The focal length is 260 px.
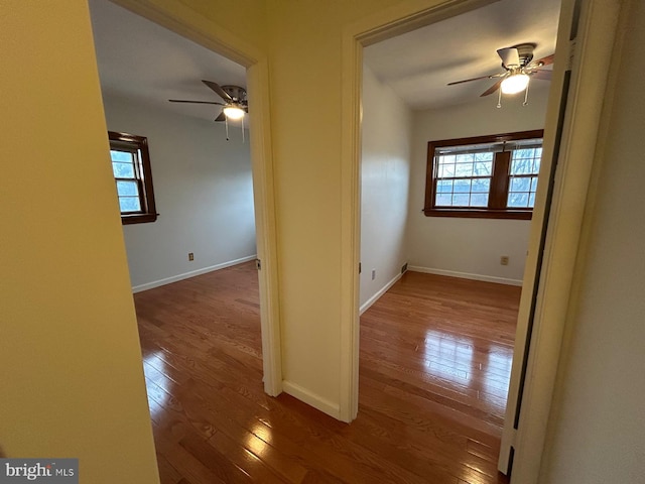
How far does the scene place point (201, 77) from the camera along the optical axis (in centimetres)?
264

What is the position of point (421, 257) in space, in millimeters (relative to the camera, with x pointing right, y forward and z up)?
(1661, 4336, -261)

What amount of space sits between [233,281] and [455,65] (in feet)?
12.7

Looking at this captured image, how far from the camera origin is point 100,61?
2.30 m

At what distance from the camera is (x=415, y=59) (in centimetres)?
236

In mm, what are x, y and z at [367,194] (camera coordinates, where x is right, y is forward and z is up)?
(477, 2756, 509)

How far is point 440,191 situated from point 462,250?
0.98m

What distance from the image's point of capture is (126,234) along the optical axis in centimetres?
358

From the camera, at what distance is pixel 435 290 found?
354 centimetres

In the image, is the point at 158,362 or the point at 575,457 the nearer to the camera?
the point at 575,457

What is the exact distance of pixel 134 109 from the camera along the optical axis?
3426 mm

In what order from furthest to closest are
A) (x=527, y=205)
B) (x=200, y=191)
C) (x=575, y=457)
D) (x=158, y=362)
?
1. (x=200, y=191)
2. (x=527, y=205)
3. (x=158, y=362)
4. (x=575, y=457)

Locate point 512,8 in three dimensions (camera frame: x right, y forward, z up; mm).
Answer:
(1251, 1706, 1536)

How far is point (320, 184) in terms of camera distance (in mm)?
1373

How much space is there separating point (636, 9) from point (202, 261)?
4.88 m

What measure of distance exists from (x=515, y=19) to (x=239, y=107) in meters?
2.48

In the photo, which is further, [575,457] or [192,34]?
[192,34]

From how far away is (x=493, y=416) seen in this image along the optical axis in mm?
1575

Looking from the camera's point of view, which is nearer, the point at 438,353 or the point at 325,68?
the point at 325,68

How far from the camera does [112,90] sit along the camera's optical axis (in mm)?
2996

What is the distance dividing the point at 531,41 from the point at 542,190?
6.48 feet

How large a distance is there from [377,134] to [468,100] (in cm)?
166

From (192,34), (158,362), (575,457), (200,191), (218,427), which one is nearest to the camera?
(575,457)
